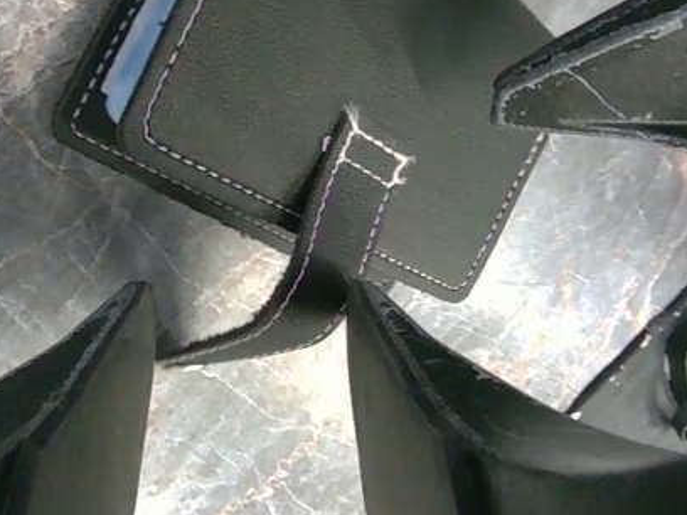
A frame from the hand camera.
Operator: Let me know the depth of the point at (521, 347). I need it in cm. Roughly is fine. Answer in a sentence.
Robot: The picture puts the point at (521, 347) at a depth of 26 centimeters.
Operator: What's the distance from my viewpoint to the point at (273, 502)? I need it in cm. Roughly is fine. Tell me briefly.
Robot: The point at (273, 502) is at a depth of 22 centimeters.
Operator: Tell me: the point at (322, 461) or the point at (319, 288), which is nearer the camera? Answer in a sentence.
Robot: When the point at (322, 461) and the point at (319, 288) are compared by distance to the camera, the closer is the point at (319, 288).
Operator: Along the viewing direction, how far away is the point at (74, 310)? I need it in cm. Roughly is fine. Answer in a sentence.
Robot: Along the camera's viewing axis, the point at (74, 310) is 15 centimeters out.
Operator: From the camera, how far is the point at (607, 234)? I need it in cm. Roughly is fine. Answer in a sentence.
Robot: The point at (607, 234) lies at roughly 26 centimeters from the camera.
Operator: Guess how far the point at (19, 36) is from the lens. I need it in cm. Roughly is fine. Answer in a sentence.
Robot: The picture puts the point at (19, 36) at a depth of 12 centimeters.
Operator: Please compute the straight-line distance between the point at (322, 461) and the point at (273, 502). I need it in cm. Roughly is fine. Answer in a sentence.
Robot: The straight-line distance between the point at (322, 461) and the point at (273, 502) is 2 centimeters.
Operator: distance from the point at (319, 288) to the point at (607, 234)? I need it in cm. Roughly is fine. Answer in a sentence.
Robot: The segment joining the point at (319, 288) and the point at (607, 234) has a length of 15 centimeters.
